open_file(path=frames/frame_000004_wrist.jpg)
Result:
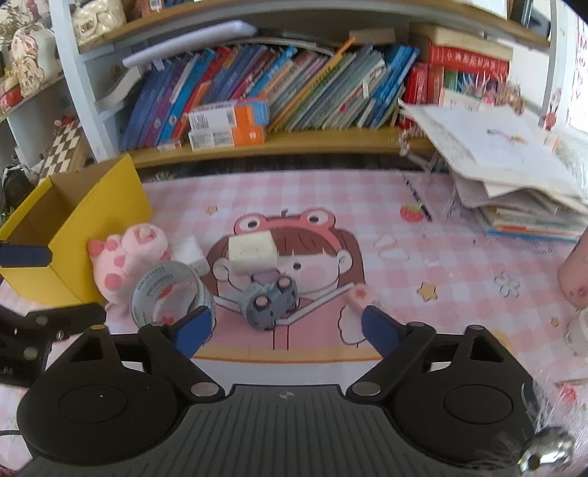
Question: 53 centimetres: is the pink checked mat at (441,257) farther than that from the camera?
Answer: No

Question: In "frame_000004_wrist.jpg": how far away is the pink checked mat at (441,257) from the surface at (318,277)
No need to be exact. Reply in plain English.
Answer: Around 16 centimetres.

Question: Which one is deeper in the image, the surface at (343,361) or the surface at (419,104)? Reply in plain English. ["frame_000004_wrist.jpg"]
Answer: The surface at (419,104) is the more distant one.

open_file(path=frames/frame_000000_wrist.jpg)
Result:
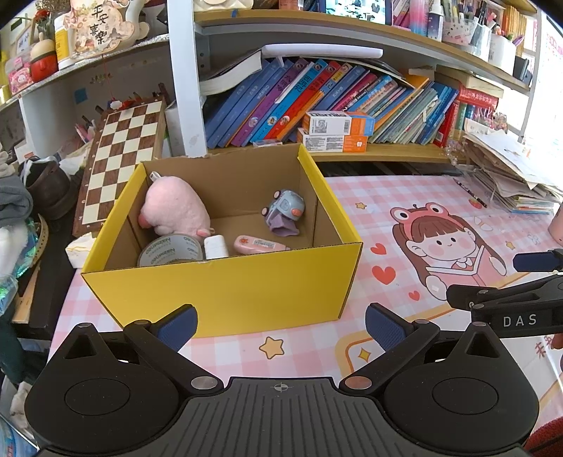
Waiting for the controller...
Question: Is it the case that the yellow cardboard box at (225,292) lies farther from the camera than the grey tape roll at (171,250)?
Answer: No

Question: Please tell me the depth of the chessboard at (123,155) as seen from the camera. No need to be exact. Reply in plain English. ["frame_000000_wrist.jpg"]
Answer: 38 centimetres, roughly.

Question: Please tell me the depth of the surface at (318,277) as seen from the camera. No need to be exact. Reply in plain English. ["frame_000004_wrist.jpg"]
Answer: It's roughly 31 centimetres from the lens.

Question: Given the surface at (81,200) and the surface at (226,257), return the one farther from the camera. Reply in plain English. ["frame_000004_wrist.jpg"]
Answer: The surface at (81,200) is farther.

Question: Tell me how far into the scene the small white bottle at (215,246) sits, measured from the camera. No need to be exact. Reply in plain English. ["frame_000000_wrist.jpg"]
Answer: I'd estimate 30 centimetres.

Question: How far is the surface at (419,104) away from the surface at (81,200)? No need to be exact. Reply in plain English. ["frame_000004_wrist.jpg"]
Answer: They're about 69 centimetres apart.

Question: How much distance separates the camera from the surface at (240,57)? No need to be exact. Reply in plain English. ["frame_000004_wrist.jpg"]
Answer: Maybe 42 centimetres.

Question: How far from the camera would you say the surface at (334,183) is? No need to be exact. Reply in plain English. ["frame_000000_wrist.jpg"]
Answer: 51 centimetres or so.

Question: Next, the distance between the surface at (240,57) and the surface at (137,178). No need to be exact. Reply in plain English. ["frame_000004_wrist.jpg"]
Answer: ~29 centimetres

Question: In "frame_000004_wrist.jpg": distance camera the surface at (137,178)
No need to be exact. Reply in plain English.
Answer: About 38 centimetres.

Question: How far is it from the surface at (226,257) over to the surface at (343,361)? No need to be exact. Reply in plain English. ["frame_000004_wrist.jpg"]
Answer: They're about 20 centimetres apart.

